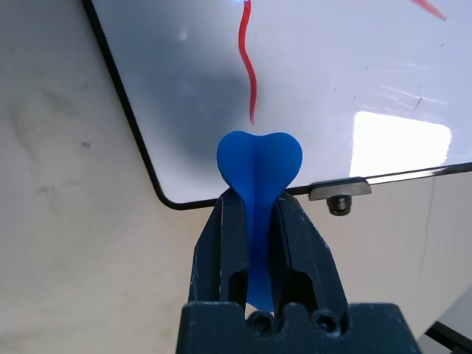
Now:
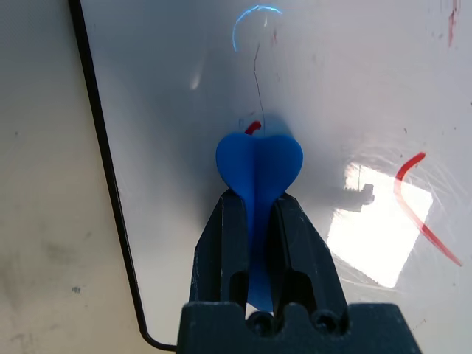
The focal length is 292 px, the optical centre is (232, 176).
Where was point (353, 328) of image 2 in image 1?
on the gripper
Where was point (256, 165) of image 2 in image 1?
moved
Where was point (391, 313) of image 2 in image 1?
on the gripper
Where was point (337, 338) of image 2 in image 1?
on the gripper
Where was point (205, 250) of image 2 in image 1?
on the gripper
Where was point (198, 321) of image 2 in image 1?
on the gripper
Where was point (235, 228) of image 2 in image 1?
on the gripper
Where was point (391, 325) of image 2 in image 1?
on the gripper
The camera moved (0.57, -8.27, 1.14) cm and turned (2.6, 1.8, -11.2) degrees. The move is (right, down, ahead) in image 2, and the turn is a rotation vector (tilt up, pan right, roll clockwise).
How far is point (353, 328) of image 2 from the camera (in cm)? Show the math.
Match in image 1: it moves with the camera, so can't triangulate
Depth by eye ~ 6.1 cm
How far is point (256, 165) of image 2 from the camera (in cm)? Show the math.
Match in image 1: it moved, so can't triangulate
Depth by eye ~ 11.1 cm
